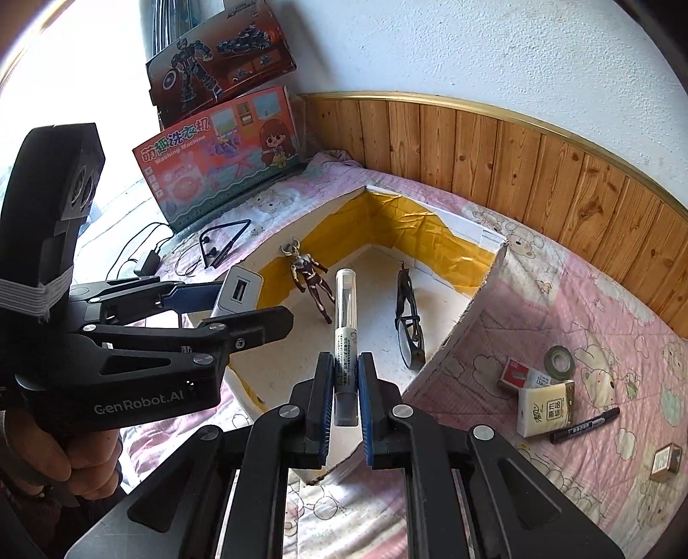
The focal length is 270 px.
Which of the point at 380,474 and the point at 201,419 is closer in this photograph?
the point at 380,474

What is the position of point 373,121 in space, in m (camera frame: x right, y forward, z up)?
(0.077, 0.574, 0.437)

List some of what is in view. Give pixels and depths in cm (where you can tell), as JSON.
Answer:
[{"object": "small brown box", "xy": [665, 462]}, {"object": "tissue pack", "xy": [545, 408], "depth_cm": 20.2}, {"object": "clear cap", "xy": [346, 318]}, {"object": "black marker", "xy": [585, 425]}, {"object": "tape roll", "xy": [559, 360], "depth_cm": 25.9}]

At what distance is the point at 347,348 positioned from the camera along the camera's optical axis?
121 mm

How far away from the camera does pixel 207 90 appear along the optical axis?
0.52 meters

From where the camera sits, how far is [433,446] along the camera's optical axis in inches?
2.41

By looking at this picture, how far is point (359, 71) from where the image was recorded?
0.49m

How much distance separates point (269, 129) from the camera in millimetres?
672

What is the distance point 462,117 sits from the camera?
41.2 centimetres

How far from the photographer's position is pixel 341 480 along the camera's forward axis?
219mm

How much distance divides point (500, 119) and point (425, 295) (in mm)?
378

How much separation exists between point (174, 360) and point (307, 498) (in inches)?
8.72

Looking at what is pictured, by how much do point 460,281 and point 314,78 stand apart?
70.3 centimetres

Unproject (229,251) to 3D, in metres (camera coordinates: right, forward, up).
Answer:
(-0.236, 0.509, 0.084)

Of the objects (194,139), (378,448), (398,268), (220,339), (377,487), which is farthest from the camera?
(194,139)

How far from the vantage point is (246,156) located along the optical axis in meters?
0.68

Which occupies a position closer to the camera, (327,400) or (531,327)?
(327,400)

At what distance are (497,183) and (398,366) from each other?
0.43m
